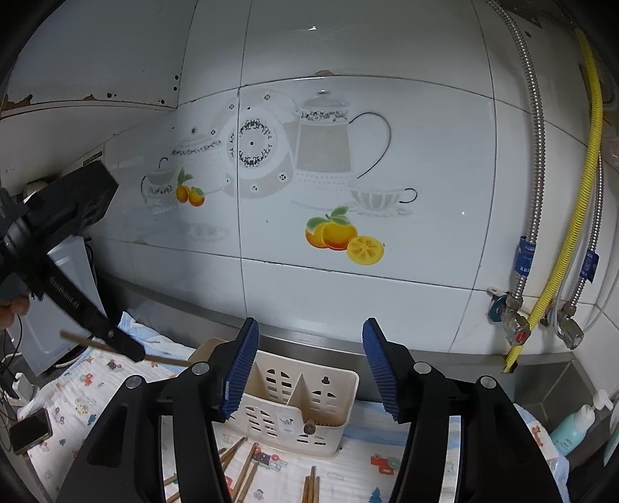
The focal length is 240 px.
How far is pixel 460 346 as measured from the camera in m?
0.296

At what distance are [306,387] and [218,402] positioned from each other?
0.787ft

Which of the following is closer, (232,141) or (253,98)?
(253,98)

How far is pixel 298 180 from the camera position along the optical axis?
0.924 ft

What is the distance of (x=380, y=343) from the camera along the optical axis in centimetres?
9.5

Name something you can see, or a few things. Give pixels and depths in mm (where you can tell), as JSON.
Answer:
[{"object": "soap bottle", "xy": [572, 425]}, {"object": "caddy", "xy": [332, 387], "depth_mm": 259}, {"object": "chopstick", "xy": [166, 360]}, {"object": "white appliance", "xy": [48, 327]}, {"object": "phone", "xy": [31, 429]}]

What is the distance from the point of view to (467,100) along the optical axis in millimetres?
183

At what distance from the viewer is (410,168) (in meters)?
0.239

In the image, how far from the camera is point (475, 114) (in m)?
0.187

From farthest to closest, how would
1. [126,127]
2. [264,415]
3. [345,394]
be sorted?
[126,127] → [345,394] → [264,415]

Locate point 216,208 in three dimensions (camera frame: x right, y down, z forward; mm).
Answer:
(-137, -81, 328)

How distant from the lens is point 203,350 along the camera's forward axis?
0.897ft

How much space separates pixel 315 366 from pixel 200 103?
0.399 m

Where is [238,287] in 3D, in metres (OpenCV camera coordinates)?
(-0.112, 0.038, 0.368)

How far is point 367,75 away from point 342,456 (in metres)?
0.497

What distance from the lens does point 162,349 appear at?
0.414 m

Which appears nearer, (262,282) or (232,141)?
(232,141)

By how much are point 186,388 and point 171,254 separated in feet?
1.304
